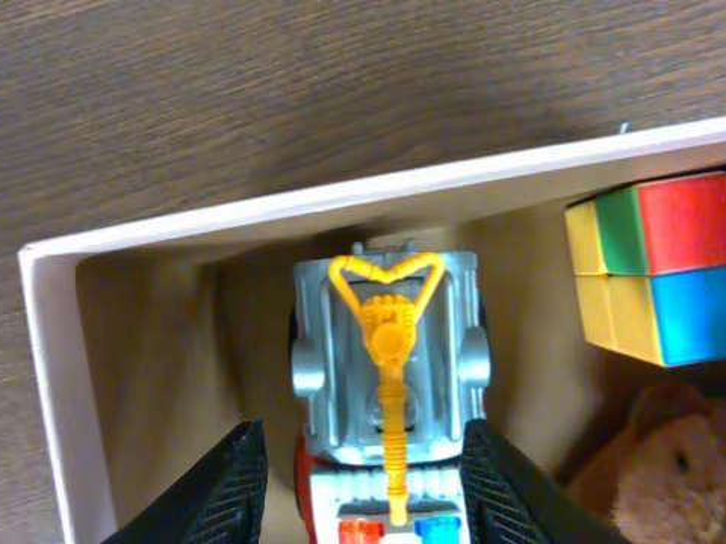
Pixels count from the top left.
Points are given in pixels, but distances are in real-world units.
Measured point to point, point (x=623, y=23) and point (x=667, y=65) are 2.3 centimetres apart.
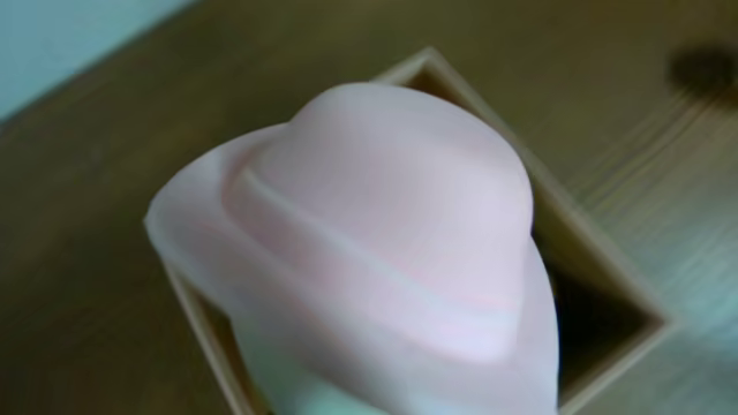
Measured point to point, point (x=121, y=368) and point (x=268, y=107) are 23.0 centimetres apart.
